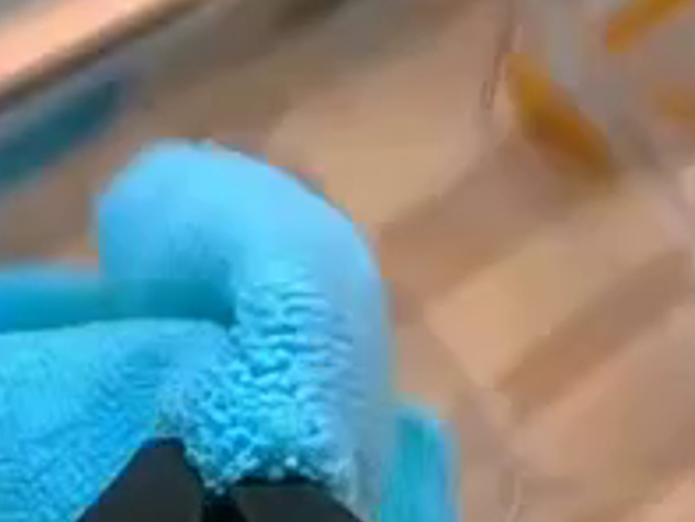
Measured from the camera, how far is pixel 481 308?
0.365 metres

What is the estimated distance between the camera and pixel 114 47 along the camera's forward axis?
33.7 cm

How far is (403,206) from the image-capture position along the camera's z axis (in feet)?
1.206

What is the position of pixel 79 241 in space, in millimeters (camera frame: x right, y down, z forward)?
(-77, -6, 323)

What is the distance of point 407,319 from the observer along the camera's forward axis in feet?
1.163

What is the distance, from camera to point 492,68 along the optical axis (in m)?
0.398

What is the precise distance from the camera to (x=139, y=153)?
338mm

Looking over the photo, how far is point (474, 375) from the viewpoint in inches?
14.03

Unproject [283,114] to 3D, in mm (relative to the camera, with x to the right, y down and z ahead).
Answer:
(-21, -46, 363)

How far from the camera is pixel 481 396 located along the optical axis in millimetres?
355

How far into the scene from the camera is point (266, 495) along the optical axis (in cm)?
9.1

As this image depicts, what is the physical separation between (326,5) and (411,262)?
0.090 meters

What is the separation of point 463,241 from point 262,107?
0.075 m

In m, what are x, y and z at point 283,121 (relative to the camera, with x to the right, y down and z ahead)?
(-0.021, -0.043, 0.362)
